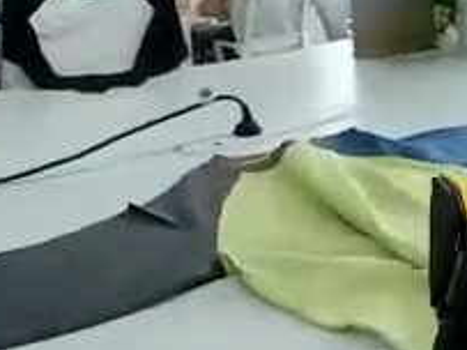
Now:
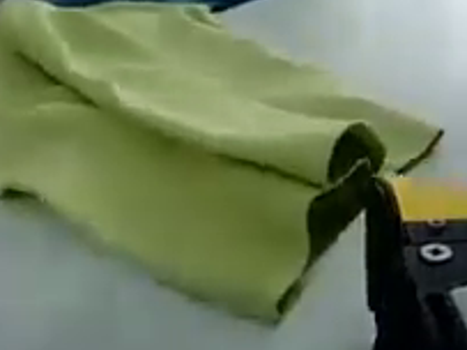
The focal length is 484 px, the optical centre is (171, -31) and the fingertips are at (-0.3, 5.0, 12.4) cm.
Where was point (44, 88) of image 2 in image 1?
[349, 237]
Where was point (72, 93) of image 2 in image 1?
[381, 247]
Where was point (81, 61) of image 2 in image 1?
[387, 220]
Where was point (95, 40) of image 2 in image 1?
[393, 200]
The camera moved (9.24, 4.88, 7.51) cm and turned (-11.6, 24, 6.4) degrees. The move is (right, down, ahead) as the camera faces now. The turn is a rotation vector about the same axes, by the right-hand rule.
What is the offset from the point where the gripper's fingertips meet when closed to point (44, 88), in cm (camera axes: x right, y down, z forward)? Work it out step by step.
In image 1: (349, 237)
Lens distortion: too large to triangulate
Depth by eye ≈ 29.2 cm
Right of the camera ≈ -8.0 cm
Down from the camera ≈ 7.5 cm
Offset = (right, down, depth) − fingertips = (-8.0, 7.5, 29.2) − (-0.3, 5.0, 12.4) = (-7.7, 2.5, 16.8) cm
Would closing now pinch that exact spot? no
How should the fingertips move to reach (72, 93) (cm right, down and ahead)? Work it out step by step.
In image 1: (381, 247)
Lens distortion: too large to triangulate
Depth by eye ≈ 27.8 cm
Right of the camera ≈ -5.9 cm
Down from the camera ≈ 7.4 cm
Offset = (right, down, depth) − fingertips = (-5.9, 7.4, 27.8) − (-0.3, 5.0, 12.4) = (-5.6, 2.4, 15.4) cm
Would closing now pinch that exact spot? no
